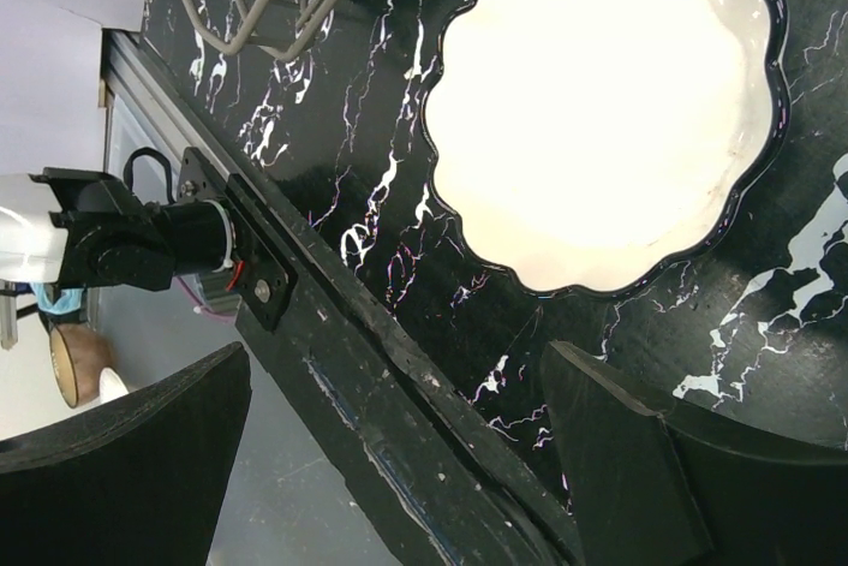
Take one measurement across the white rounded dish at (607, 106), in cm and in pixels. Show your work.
True size ≈ 13.4 cm
Edge pixels: (431, 141), (781, 141)
Size in the image = 781 - 431 = 350 px
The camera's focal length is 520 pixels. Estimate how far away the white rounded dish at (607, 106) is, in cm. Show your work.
Depth = focal length × true size / size in the image = 520 × 13.4 / 350 = 19.9 cm
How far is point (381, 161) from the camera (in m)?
0.328
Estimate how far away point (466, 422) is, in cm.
32.0
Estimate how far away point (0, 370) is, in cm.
206.2
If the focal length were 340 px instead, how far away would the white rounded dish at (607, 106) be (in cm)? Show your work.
Depth = focal length × true size / size in the image = 340 × 13.4 / 350 = 13.0 cm
